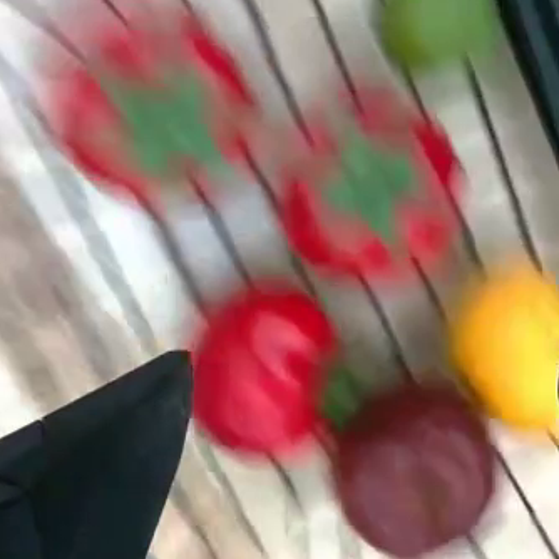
How far ahead, along the approach direction, is the orange-yellow fruit at (517,345) from the gripper fingers? Report lengths in cm. Use a full sentence.
Measured along the approach axis, the fingertips are short of the orange-yellow fruit at (517,345) by 9.0cm.

Relative to the gripper, how far over to the left or right is the orange-yellow fruit at (517,345)? Report lengths in cm. Use a full sentence.
The off-center distance of the orange-yellow fruit at (517,345) from the gripper centerline is 5.8cm to the right.

What distance is the green fruit at (434,22) from the camera at? Report lengths in cm. Use a full sentence.
The z-distance from the camera to the green fruit at (434,22) is 19.1cm.

